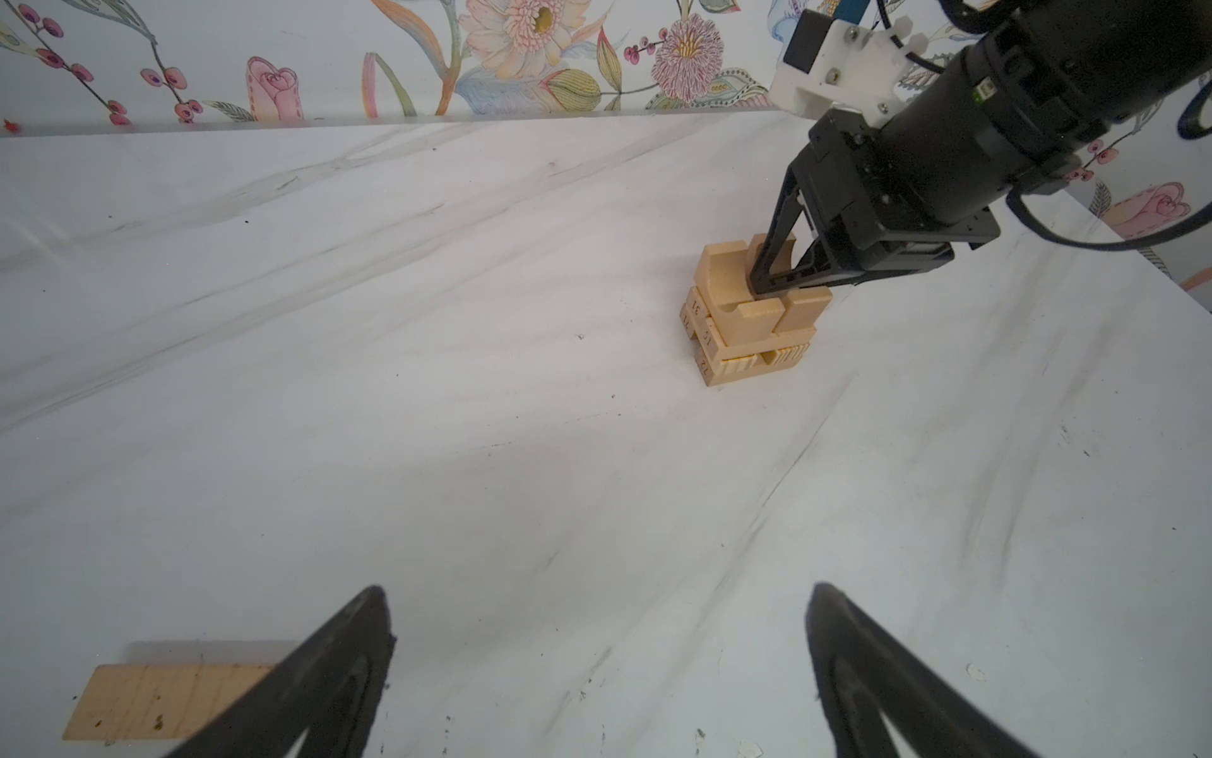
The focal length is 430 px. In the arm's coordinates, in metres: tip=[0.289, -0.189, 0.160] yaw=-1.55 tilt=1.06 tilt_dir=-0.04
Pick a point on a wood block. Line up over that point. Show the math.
Wood block: at (136, 701)
Where the gripper would land: (565, 649)
Offset right in the image ≈ -0.184 m
Offset up in the image ≈ -0.017 m
Image right, in the arm's axes = (cos(yaw), sin(yaw)) = (cos(-1.55), sin(-1.55)) = (0.021, -1.000)
Image up, in the arm's axes = (-sin(yaw), cos(yaw)) = (1.000, 0.021)
Move = offset right · image right + offset up · image up = -0.184 · (0.021, -1.000) + (-0.017) · (1.000, 0.021) = (-0.021, 0.184) m
Goal = tip + move = (0.289, -0.189) + (-0.021, 0.184) = (0.268, -0.005) m
Length of the move = √((-0.021)² + 0.184²) = 0.185 m
Lined up before moving (within 0.02 m)? 0.185 ≥ 0.02, so no
